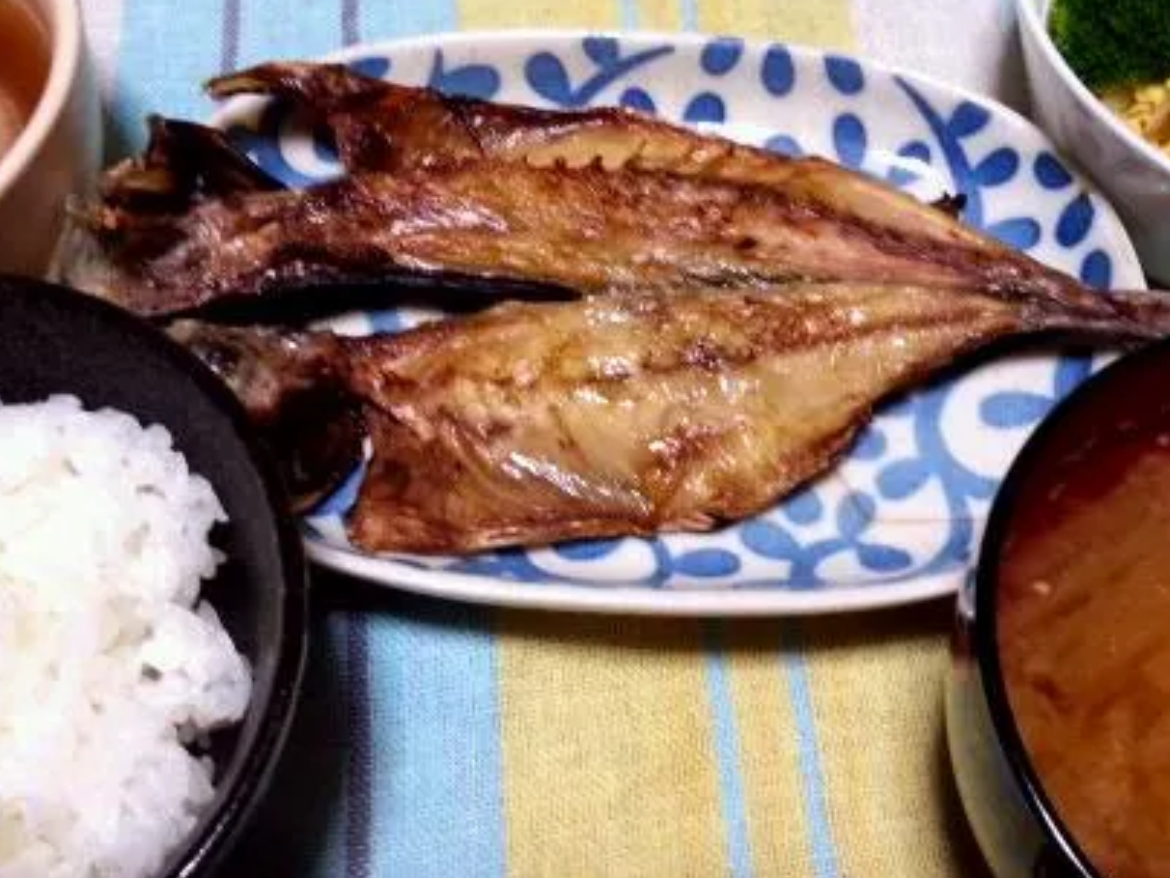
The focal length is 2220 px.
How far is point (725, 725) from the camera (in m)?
0.418
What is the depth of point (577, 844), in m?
0.405
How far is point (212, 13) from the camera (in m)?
0.510
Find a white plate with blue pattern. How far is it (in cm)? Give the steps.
Pixel: (902, 450)
Endpoints: (215, 120), (1041, 415)
Apparent size = √((1041 - 215)² + (415 - 120)²) = 877 px
True size ≈ 18.0 cm
Distance from the camera = focal length × true size / apparent size = 2220 × 18.0 / 877 = 45.6 cm
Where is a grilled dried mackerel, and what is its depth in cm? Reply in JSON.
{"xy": [516, 236], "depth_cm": 45.0}
